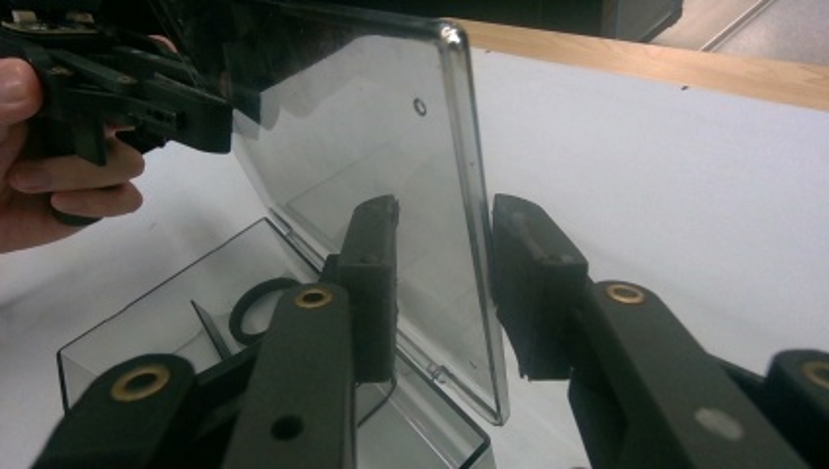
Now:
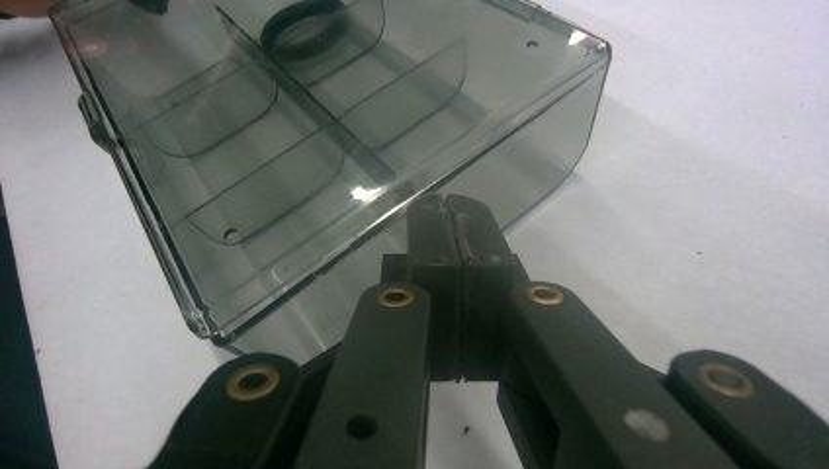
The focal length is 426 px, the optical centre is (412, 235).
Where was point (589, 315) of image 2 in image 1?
on the gripper
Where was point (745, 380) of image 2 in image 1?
on the gripper
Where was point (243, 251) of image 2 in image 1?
out of view
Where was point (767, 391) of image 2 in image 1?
on the gripper
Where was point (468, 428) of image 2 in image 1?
out of view
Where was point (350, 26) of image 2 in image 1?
hidden
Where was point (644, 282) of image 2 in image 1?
out of view
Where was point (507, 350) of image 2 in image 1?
on the gripper
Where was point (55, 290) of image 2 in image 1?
out of view
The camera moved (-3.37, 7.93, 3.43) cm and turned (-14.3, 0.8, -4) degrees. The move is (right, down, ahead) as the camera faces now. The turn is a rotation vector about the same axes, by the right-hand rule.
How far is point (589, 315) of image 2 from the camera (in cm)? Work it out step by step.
Match in image 1: it moves with the camera, so can't triangulate
Depth ≈ 6.9 cm
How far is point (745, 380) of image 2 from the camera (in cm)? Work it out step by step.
Match in image 1: it moves with the camera, so can't triangulate
Depth ≈ 5.7 cm
